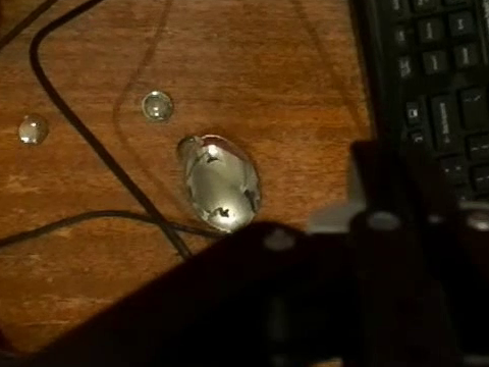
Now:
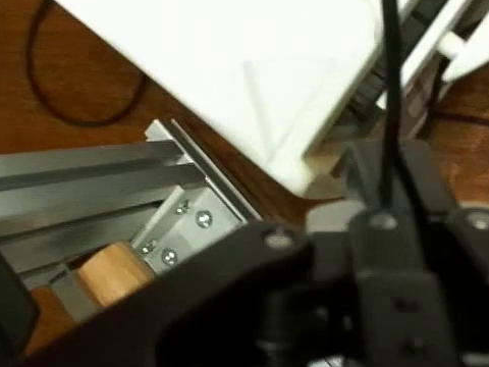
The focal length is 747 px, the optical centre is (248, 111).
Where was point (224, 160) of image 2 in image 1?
out of view
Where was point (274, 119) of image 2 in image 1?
out of view
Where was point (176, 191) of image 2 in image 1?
out of view
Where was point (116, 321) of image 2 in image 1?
on the gripper
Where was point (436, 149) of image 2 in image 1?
out of view
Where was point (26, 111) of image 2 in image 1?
out of view
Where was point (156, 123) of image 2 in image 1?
out of view
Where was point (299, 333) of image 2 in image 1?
on the gripper
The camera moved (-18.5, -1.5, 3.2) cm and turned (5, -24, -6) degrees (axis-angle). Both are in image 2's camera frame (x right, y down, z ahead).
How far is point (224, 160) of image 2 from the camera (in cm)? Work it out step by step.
Match in image 1: out of view, so can't triangulate
Estimated depth: about 56.6 cm
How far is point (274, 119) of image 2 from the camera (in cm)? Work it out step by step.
Match in image 1: out of view, so can't triangulate
Estimated depth: about 33.2 cm
